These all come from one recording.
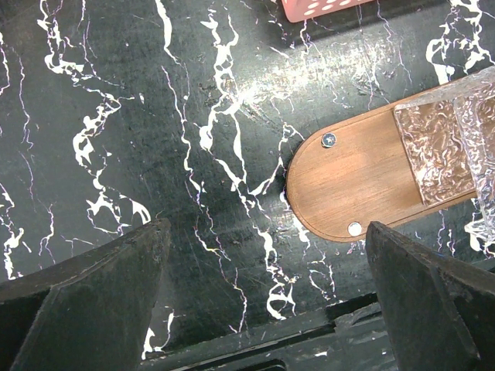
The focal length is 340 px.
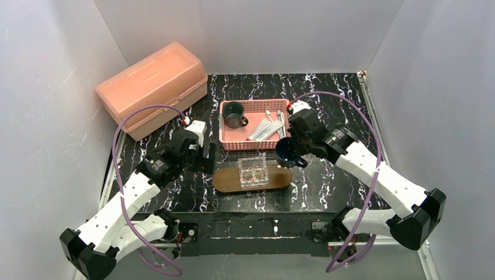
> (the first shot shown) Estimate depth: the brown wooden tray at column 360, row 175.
The depth is 0.271m.
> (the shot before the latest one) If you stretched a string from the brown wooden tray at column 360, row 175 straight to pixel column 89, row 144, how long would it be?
Estimated: 0.232m.
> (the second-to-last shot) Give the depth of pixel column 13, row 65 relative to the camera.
Pixel column 13, row 65 sits about 0.290m away.
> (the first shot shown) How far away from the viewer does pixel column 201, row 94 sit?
0.291m.
